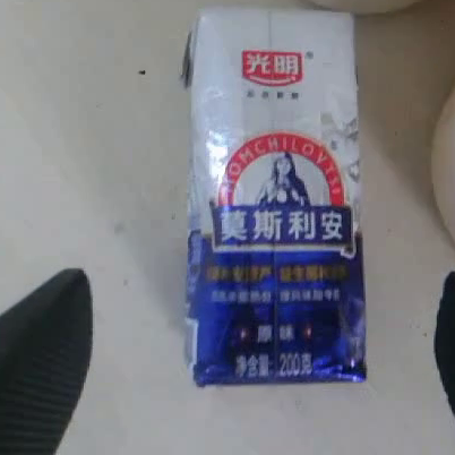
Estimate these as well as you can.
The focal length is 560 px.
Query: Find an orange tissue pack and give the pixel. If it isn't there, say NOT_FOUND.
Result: NOT_FOUND
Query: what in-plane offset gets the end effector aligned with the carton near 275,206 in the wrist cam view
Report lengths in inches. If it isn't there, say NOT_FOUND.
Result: right by 0.0, then up by 0.4
